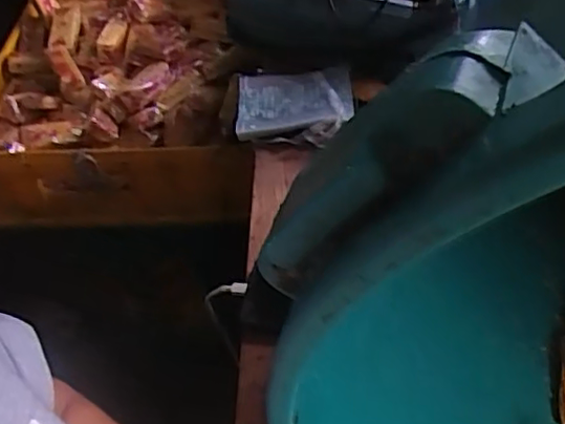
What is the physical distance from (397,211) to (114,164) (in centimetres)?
74.3

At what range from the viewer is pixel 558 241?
534mm

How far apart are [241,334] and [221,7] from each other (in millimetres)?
791

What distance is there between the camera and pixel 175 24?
114.1cm

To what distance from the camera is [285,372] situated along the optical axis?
0.684 ft

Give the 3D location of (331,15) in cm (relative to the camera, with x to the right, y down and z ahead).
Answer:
(5.9, -22.6, 75.0)

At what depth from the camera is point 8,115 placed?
1072 millimetres

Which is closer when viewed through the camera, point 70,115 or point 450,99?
point 450,99

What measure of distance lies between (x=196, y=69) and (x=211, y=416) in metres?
0.69

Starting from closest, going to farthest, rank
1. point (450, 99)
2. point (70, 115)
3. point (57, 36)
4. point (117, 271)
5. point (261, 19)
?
point (450, 99)
point (261, 19)
point (70, 115)
point (57, 36)
point (117, 271)

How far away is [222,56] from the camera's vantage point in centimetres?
100.6

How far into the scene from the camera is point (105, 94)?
1.01 metres

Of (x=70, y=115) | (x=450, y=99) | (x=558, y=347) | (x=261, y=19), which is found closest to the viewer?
(x=450, y=99)

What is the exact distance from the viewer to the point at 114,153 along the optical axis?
2.755 feet

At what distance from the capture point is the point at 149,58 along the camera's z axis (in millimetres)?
1052

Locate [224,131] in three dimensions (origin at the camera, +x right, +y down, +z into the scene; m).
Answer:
(-0.082, -0.115, 0.951)

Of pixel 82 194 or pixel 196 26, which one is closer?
pixel 82 194

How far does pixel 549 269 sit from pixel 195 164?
47.1cm

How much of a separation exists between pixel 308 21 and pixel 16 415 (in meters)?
0.63

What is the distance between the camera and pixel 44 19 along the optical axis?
3.940 feet

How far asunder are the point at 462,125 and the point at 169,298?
116.3 centimetres

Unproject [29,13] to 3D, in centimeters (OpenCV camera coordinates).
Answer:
(-44.6, -35.0, 121.1)

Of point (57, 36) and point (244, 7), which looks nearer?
point (244, 7)
